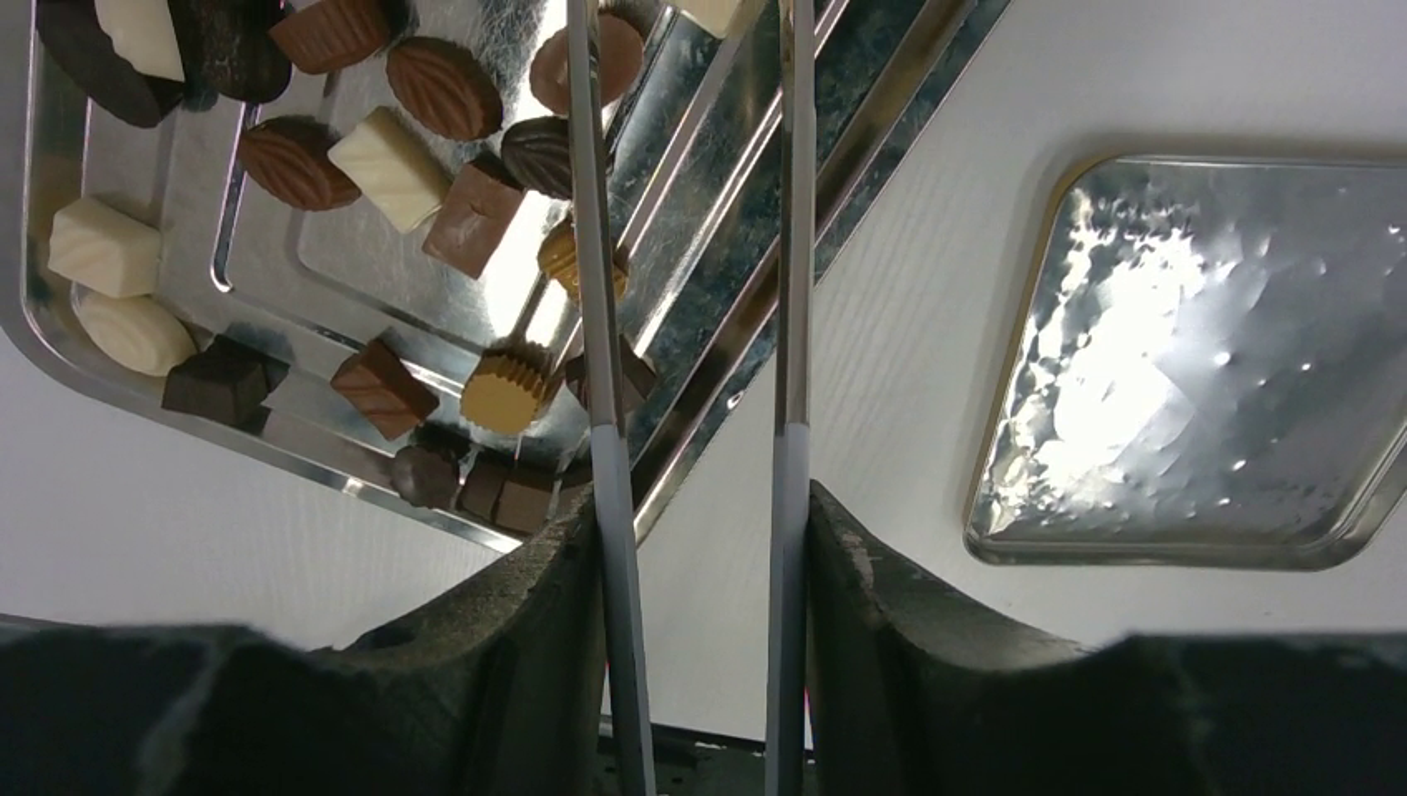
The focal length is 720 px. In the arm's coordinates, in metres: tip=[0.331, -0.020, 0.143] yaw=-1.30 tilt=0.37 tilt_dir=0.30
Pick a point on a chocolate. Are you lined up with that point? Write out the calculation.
Chocolate: at (374, 380)
Spot straight below the gripper: (712, 274)
Error right in the image ≈ -0.127 m
Error up in the image ≈ -0.036 m
Image right, in the arm's axes = (cos(yaw), sin(yaw)) = (cos(-1.30), sin(-1.30)) = (0.267, -0.964)
Image up, in the arm's axes = (-sin(yaw), cos(yaw)) = (0.964, 0.267)
Move = error right * image right + error up * image up = -0.127 * (0.267, -0.964) + (-0.036) * (0.964, 0.267) = (-0.069, 0.113) m
Target = tip + move = (0.331, -0.020) + (-0.069, 0.113) = (0.262, 0.093) m
Distance to move = sqrt((-0.069)^2 + 0.113^2) = 0.132 m
Lined up (within 0.02 m)? 0.132 >= 0.02, so no
